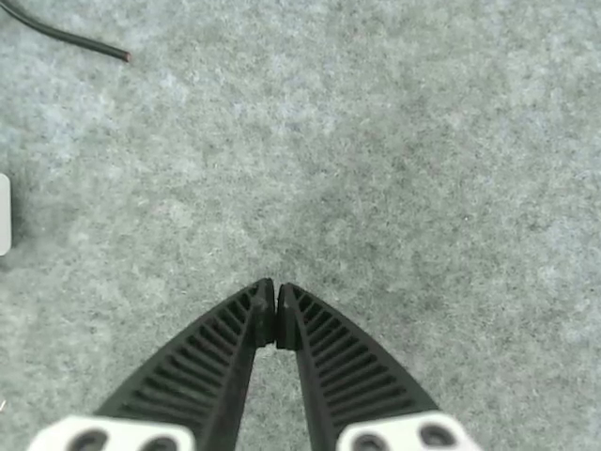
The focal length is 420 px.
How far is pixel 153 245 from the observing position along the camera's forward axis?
0.16 metres

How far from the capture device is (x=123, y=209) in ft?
0.52

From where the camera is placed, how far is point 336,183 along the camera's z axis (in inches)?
6.55

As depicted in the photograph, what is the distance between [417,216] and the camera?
0.554 ft

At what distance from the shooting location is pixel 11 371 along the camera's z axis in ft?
0.48

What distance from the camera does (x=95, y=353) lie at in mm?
151

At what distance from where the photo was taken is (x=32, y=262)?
15.2 centimetres

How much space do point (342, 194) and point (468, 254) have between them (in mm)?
56

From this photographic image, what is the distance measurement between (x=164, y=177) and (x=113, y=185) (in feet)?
0.06

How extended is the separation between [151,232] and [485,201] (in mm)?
132

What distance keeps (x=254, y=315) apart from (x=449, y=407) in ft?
0.31

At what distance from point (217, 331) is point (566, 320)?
0.466 feet

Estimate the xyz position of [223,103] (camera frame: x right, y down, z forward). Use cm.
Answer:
(-3.4, -4.7, 16.4)

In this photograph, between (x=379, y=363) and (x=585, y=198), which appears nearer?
(x=379, y=363)

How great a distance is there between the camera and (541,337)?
0.17 metres

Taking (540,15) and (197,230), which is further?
(540,15)

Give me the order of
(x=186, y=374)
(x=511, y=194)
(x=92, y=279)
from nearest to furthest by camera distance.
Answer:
1. (x=186, y=374)
2. (x=92, y=279)
3. (x=511, y=194)

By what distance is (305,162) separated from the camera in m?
0.17

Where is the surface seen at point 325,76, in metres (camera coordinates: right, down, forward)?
(0.006, -0.060, 0.170)

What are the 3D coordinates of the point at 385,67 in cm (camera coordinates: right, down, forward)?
(3.1, -6.5, 17.3)

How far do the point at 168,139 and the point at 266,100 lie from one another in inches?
1.59

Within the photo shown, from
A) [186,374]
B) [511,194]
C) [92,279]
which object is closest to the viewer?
[186,374]

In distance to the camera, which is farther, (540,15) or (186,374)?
(540,15)
